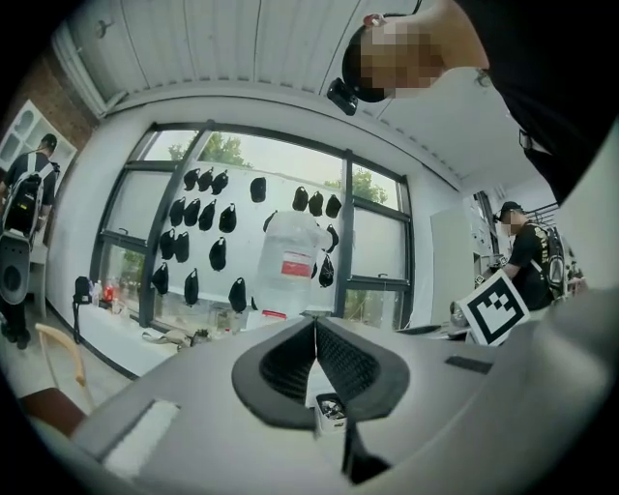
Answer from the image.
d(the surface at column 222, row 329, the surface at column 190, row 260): 0.6 m.
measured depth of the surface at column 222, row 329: 1.0 m.
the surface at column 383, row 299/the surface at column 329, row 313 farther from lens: The surface at column 383, row 299.
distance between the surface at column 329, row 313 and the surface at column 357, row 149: 1.9 m.
